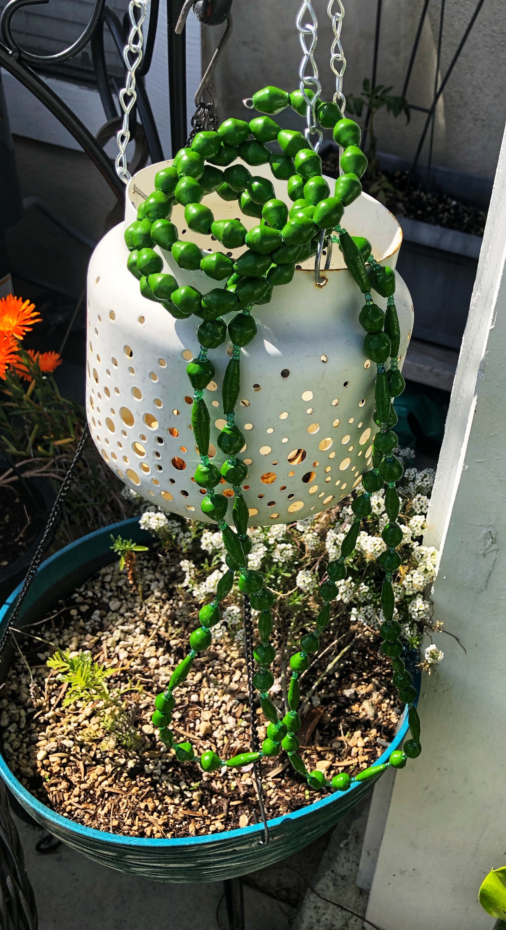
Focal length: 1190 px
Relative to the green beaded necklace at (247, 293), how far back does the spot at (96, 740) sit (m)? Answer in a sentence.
The gap is 0.441 metres.
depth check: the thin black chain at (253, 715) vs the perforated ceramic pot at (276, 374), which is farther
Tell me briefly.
The thin black chain, I'd say.
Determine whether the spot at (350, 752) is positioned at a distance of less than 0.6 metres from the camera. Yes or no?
no
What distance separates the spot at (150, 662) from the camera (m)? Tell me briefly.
1.136 metres from the camera.
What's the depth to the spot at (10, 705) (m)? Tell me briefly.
Roughly 1.085 metres.
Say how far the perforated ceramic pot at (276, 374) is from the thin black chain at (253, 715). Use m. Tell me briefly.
Approximately 0.325 metres.
